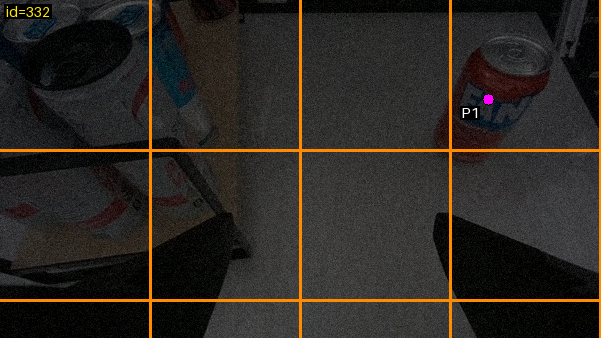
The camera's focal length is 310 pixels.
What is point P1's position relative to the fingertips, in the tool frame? 14.7 centimeters right; 2.6 centimeters up; 16.6 centimeters forward.
